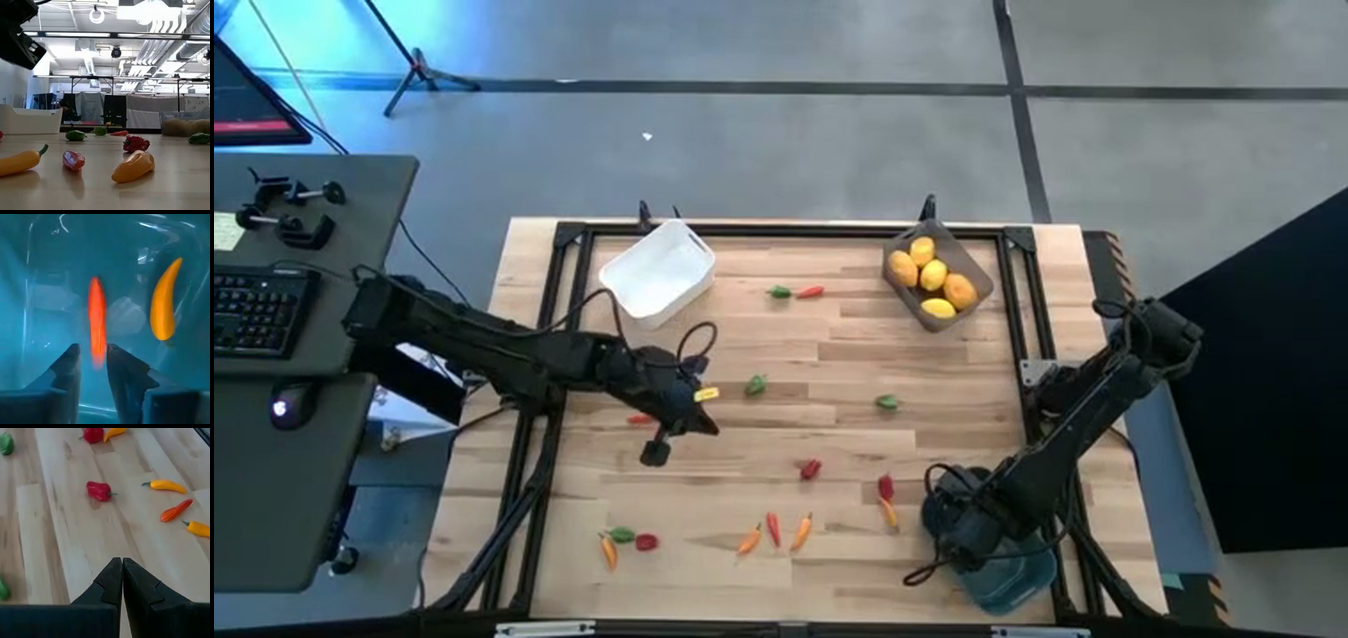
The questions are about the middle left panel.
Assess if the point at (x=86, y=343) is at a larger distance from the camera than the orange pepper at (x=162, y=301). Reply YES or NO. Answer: YES.
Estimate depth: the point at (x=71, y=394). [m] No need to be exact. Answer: 0.06
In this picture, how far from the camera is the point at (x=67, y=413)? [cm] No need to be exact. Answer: 6
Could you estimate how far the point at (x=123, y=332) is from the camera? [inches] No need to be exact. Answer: 6
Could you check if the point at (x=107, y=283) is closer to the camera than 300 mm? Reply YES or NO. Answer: YES.
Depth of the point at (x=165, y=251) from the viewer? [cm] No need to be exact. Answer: 12
